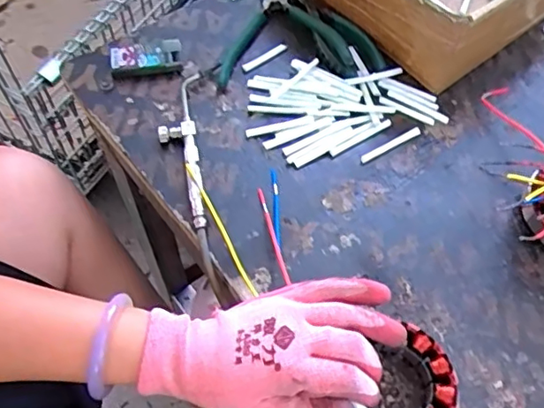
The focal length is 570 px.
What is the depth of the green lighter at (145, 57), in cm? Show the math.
Opposite edges: (109, 60), (180, 51)
True span ≈ 6.8 cm
Span in the image = √((180 − 109)² + (60 − 51)²) = 72 px
Distance from the camera = focal length × true span / span in the image = 570 × 6.8 / 72 = 53.8 cm
